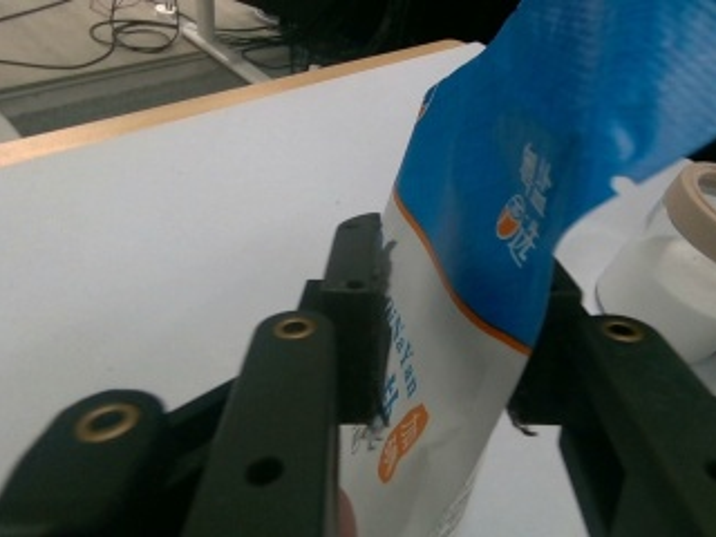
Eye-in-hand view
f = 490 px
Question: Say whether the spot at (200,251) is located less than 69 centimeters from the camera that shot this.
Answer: Yes.

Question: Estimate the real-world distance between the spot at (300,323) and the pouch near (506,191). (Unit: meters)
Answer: Somewhere around 0.039 meters.

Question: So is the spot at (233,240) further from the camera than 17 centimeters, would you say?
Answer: Yes.

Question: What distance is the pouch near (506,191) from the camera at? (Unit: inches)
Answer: Around 2.9 inches.

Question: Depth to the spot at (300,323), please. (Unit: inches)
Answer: Close to 3.1 inches.

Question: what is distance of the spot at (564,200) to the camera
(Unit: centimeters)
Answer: 6.1 centimeters from the camera.

